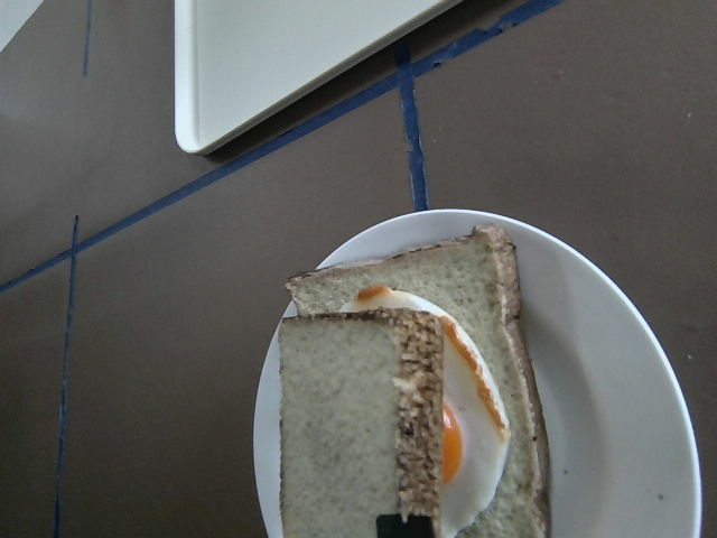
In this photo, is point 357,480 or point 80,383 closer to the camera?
point 357,480

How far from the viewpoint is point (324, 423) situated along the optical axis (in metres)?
0.147

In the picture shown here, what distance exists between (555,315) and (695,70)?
0.374ft

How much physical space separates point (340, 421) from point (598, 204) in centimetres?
14.9

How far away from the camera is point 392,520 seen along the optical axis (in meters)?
0.124

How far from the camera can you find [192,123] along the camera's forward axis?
0.415m

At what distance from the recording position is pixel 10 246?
0.623 metres

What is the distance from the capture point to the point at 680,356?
0.632 feet

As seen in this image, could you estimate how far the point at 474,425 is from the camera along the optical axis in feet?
0.651

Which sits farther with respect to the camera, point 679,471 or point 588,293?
point 588,293

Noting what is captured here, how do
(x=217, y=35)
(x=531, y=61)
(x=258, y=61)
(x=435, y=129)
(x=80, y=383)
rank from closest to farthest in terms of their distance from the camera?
(x=531, y=61) → (x=435, y=129) → (x=258, y=61) → (x=217, y=35) → (x=80, y=383)

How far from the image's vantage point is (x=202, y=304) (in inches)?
14.74

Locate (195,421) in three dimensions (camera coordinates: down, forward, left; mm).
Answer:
(106, 356, 113)

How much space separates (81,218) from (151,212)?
131mm

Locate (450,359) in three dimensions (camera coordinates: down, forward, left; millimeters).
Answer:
(36, 200, -35)

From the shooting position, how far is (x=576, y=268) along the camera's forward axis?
0.636 feet

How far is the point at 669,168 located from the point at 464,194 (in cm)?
8.9

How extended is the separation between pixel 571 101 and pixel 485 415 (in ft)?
0.476

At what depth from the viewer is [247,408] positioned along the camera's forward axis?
0.327 meters

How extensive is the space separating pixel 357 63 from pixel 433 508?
26.0cm

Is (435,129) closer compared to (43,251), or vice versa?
(435,129)

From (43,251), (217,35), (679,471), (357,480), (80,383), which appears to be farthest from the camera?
(43,251)

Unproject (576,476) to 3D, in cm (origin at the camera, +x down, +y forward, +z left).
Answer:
(8.0, 19.8, -8.3)
